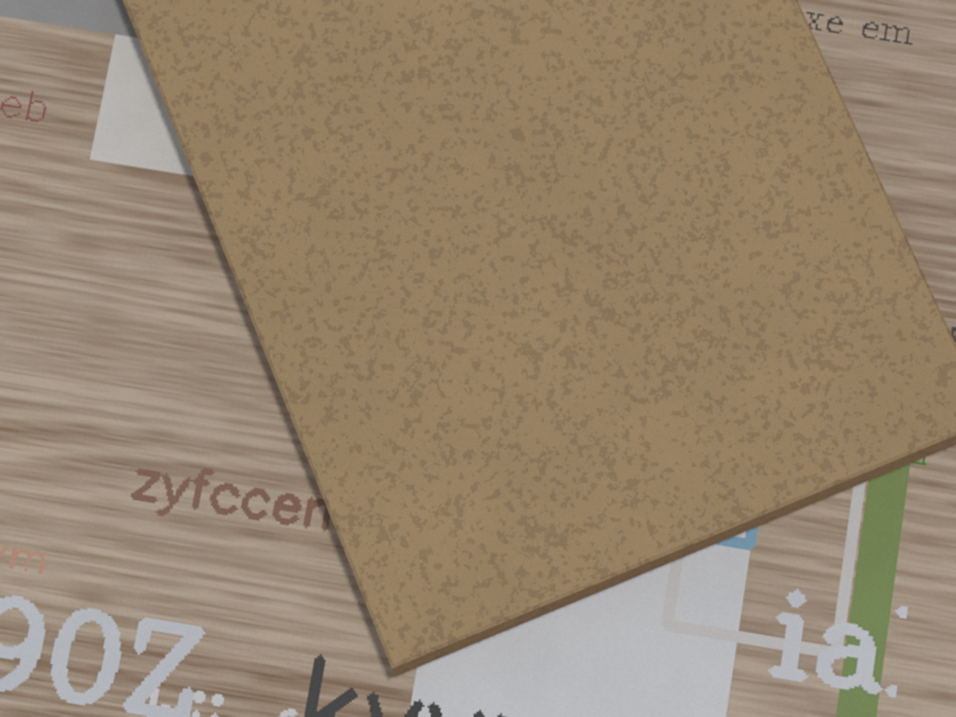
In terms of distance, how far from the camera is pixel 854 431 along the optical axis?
551mm

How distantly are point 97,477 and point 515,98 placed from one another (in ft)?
0.44

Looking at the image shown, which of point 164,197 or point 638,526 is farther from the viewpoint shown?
point 164,197

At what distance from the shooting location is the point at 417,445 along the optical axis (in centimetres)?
55.1

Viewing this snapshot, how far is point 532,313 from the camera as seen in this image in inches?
21.92

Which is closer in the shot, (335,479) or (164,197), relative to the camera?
(335,479)

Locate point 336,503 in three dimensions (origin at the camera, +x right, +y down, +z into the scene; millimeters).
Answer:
(-32, 33, 549)

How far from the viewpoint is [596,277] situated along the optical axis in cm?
55.8

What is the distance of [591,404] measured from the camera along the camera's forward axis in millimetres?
552

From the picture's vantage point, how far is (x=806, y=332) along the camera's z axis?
21.86 inches

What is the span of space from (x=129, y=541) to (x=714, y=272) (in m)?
0.15

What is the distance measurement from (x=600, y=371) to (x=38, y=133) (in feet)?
0.50

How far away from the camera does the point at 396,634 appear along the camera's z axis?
0.54 m

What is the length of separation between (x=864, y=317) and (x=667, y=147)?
0.06 m

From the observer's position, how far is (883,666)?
567mm

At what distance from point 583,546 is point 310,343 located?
0.254ft

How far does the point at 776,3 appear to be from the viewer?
57.1cm

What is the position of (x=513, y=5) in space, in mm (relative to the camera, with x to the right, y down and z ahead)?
(8, -83, 571)

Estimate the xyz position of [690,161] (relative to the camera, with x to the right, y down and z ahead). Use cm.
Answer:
(4.9, -4.5, 56.3)

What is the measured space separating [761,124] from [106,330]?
163 mm
